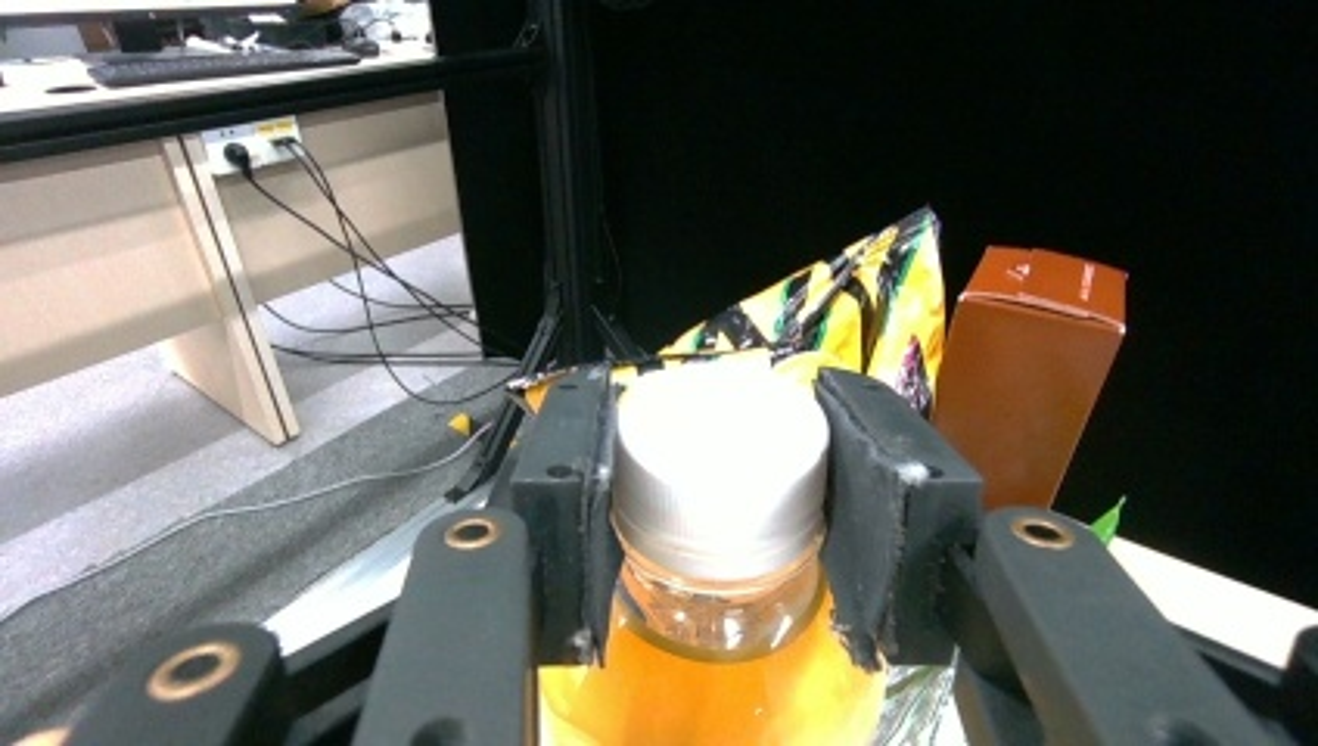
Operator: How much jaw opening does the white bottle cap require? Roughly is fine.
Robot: Approx. 1 in.
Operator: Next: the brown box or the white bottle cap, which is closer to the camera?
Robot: The white bottle cap.
